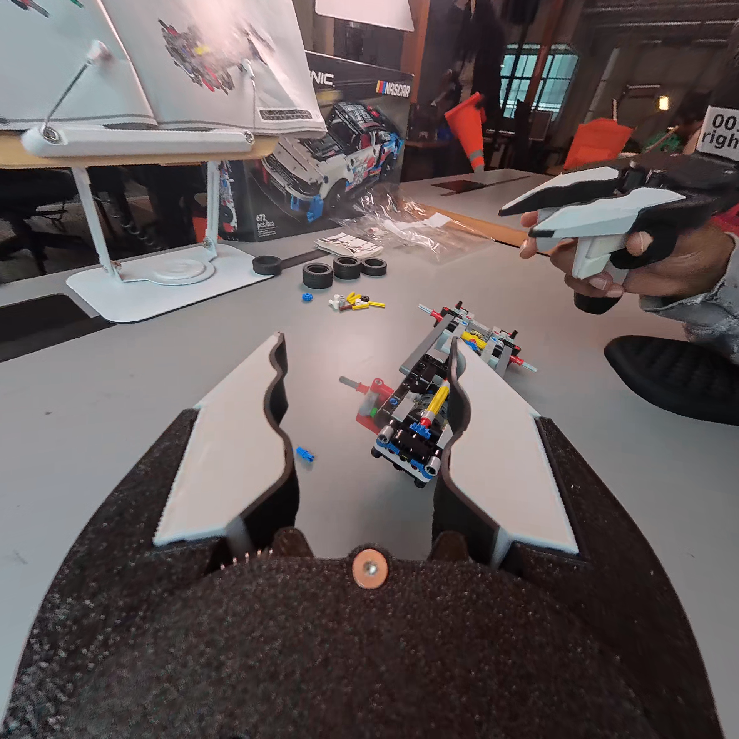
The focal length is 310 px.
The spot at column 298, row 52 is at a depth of 16.7 in.
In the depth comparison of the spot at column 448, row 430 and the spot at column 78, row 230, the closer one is the spot at column 448, row 430.
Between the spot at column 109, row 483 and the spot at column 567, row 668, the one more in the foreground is the spot at column 567, row 668.
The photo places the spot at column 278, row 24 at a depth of 15.8 in.
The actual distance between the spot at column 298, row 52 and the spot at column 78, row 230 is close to 100.6 in.
